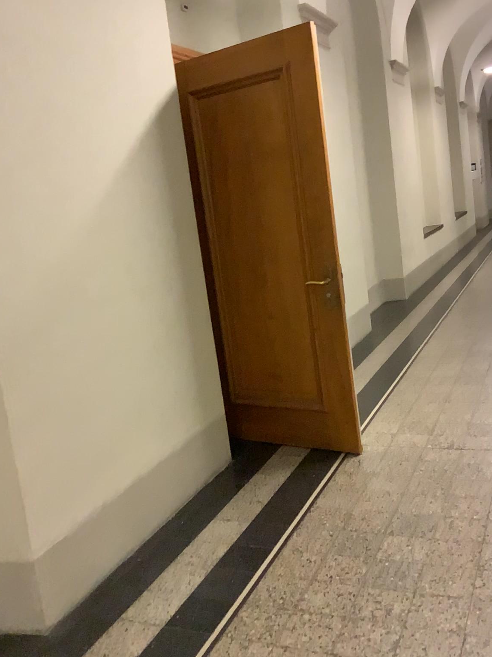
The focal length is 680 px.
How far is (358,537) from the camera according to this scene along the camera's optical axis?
2.98m

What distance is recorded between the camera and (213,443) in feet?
13.0

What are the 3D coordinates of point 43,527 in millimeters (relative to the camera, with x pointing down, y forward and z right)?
(766, 2675, -783)

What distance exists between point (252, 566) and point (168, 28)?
280 centimetres

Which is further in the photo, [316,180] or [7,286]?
[316,180]

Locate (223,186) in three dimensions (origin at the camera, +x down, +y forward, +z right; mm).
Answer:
(-855, 4089, -138)

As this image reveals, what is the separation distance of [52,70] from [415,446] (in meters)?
2.70

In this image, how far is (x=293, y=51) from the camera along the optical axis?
11.8 ft

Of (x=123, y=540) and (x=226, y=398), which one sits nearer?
(x=123, y=540)

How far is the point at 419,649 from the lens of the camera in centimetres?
224

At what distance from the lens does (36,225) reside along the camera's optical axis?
265 centimetres

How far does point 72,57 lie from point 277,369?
6.94 feet

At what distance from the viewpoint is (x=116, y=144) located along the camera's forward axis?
316 cm

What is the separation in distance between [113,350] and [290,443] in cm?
152

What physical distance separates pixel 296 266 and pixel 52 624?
2180 millimetres

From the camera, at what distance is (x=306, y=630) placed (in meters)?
2.41

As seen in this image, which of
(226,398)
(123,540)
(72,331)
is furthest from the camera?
(226,398)

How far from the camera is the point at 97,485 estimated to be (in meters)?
2.96

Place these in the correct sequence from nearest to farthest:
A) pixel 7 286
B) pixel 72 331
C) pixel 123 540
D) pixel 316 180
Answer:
1. pixel 7 286
2. pixel 72 331
3. pixel 123 540
4. pixel 316 180

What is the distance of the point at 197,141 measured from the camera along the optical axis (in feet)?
13.4

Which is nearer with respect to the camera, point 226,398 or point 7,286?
point 7,286

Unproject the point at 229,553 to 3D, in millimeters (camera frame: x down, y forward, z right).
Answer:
(968, 2995, -71)

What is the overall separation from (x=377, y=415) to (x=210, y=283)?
1.40 metres
